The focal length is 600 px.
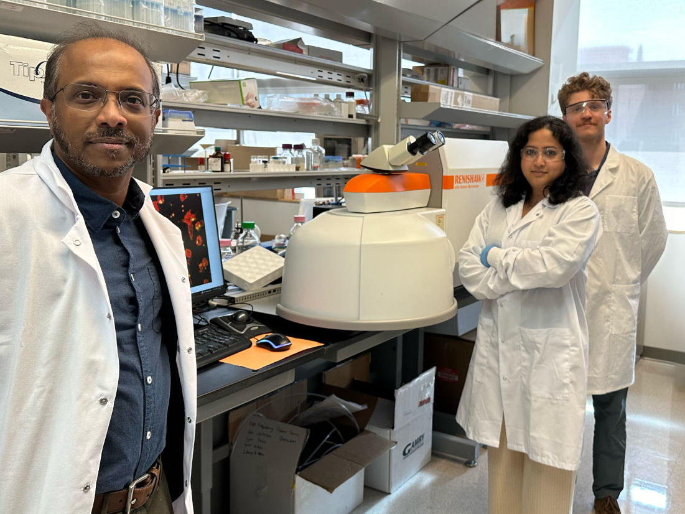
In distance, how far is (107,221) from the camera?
1.03m

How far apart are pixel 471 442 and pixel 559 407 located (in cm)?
93

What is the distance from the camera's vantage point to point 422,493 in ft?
8.20

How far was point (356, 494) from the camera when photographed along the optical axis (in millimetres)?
2355

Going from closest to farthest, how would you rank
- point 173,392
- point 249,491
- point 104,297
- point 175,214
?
1. point 104,297
2. point 173,392
3. point 175,214
4. point 249,491

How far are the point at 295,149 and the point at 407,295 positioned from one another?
162 centimetres

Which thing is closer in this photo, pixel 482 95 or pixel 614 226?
pixel 614 226

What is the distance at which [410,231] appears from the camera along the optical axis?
5.76 feet

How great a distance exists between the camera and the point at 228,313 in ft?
6.25

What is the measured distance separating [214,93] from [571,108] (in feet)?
4.90

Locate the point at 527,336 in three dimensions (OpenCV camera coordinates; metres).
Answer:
(0.59, 0.25, 1.92)

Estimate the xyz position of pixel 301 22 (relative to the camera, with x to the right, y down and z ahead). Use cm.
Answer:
(-20, -113, 289)

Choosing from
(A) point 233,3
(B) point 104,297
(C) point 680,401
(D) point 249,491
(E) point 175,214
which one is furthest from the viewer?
(C) point 680,401

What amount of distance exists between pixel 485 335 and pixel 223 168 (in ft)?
4.34

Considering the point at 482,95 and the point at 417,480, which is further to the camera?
the point at 482,95

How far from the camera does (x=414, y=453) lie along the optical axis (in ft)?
8.60

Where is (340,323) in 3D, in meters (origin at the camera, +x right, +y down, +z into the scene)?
(-0.01, 0.19, 1.69)

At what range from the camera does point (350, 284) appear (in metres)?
1.69

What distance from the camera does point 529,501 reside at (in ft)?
6.46

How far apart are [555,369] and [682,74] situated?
3276 millimetres

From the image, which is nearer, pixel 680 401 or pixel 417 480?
pixel 417 480

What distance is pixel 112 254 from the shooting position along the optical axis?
1.04 m

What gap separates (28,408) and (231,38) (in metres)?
2.06
